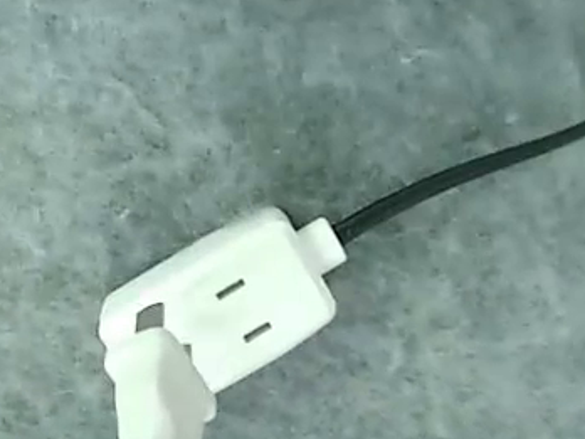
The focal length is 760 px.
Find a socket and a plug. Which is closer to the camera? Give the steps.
Socket: pixel (222, 301), depth ≈ 17.1 cm
Plug: pixel (157, 391), depth ≈ 13.6 cm
Compare the depths: 13.6 < 17.1
Answer: plug
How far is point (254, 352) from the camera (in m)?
0.18
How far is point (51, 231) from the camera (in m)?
0.18
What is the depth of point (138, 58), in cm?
16.7
